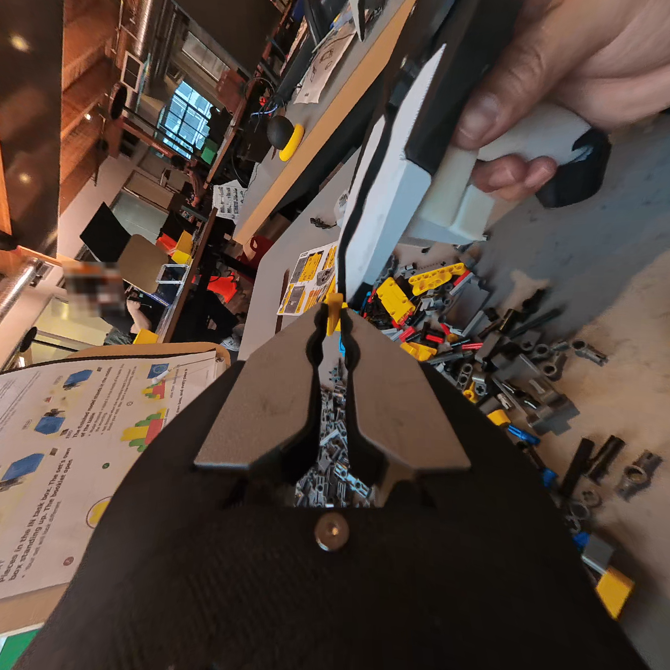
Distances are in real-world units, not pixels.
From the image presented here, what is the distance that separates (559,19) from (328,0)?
2.280 feet

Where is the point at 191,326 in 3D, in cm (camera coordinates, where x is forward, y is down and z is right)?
(174.6, -5.3, -89.2)

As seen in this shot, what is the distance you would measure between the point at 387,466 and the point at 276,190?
638 millimetres

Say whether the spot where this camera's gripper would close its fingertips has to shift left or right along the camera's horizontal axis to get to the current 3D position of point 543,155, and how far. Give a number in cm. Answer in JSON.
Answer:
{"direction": "right", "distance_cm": 10.8}

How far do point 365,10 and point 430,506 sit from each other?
666mm

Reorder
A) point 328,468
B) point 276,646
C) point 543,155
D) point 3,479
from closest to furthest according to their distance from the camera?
point 276,646
point 543,155
point 328,468
point 3,479

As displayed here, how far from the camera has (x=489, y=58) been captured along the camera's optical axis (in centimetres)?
9.2

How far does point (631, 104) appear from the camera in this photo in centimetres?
12.2

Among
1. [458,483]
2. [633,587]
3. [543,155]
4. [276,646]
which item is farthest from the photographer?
[543,155]

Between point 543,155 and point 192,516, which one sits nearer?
point 192,516

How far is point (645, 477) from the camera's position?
12.2 cm

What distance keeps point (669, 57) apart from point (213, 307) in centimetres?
252.2

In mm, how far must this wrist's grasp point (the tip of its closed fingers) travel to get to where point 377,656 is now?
129

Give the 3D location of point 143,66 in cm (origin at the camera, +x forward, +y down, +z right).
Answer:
(495.5, -473.4, -338.0)

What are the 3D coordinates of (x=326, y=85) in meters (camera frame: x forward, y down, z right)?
(0.520, -0.462, -0.016)

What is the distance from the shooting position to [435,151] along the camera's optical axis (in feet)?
0.34

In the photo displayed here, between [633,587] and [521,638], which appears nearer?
[521,638]

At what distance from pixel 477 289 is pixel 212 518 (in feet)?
0.74

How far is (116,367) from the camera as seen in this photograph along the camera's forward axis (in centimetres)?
41.7

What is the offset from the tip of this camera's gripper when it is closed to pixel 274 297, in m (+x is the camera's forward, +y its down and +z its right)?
(0.419, -0.061, -0.123)

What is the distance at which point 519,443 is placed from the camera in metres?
0.16

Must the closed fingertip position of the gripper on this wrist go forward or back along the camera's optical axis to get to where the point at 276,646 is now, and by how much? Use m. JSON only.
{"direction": "back", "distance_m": 0.114}

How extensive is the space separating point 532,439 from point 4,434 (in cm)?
51.8

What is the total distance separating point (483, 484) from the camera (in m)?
0.06

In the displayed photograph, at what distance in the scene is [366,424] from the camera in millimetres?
74

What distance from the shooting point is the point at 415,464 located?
64mm
